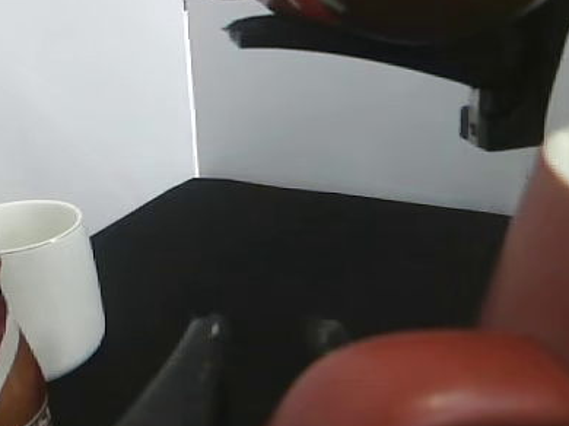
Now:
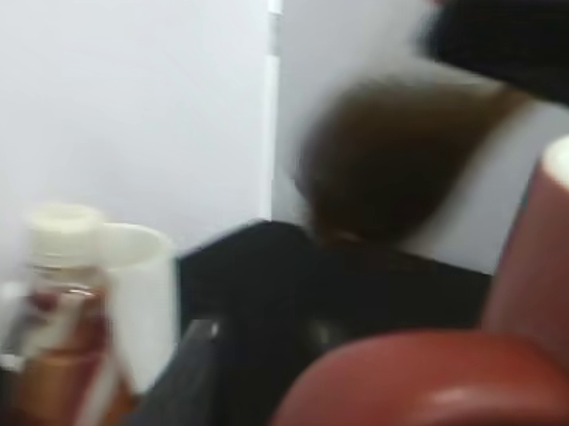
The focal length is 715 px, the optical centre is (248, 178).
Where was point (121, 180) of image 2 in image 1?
[32, 154]
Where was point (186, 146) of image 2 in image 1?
[99, 113]
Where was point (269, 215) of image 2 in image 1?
[198, 174]
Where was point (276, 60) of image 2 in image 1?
[187, 15]
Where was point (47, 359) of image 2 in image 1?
out of view
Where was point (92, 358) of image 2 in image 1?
out of view
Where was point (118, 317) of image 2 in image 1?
[32, 295]
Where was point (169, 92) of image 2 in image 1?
[74, 58]
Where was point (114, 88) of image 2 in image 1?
[10, 59]
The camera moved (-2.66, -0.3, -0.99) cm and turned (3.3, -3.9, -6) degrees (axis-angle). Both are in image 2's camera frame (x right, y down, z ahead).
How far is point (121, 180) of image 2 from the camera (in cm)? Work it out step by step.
In image 1: (32, 154)
Lens distortion: small
Corrected for the turn = (32, 154) rotated by (-3.3, 3.9, 6) degrees = (86, 176)
Disparity in x = 86 − 121 = -35 px
Pixels from centre = 86 − 248 = -162 px
Depth = (focal length × move right − pixels from centre × move ahead) ÷ disparity = (715 × (-2.66) − (-162) × (-0.99)) ÷ (-35) = (-1901.9 − 160.38) ÷ (-35) = -2062.28 ÷ (-35) = 58.9 cm
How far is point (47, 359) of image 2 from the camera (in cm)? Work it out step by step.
In image 1: out of view, so can't triangulate
Depth by eye ≈ 29.7 cm
